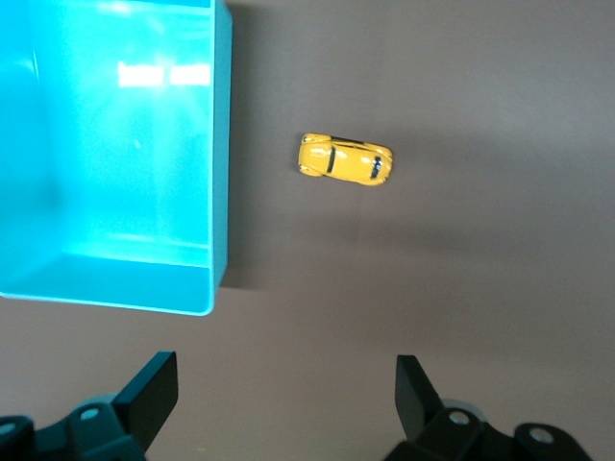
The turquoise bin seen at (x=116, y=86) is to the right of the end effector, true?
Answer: No.
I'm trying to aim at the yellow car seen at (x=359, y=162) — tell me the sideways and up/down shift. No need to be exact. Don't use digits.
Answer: Six centimetres to the right, then twelve centimetres up.
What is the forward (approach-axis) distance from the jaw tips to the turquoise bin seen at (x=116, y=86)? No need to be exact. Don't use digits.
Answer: Twenty-seven centimetres.
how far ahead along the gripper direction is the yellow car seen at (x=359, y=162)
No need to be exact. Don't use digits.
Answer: Twenty-five centimetres.
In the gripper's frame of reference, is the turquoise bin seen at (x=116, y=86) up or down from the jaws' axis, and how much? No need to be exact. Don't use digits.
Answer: Twenty-one centimetres up.
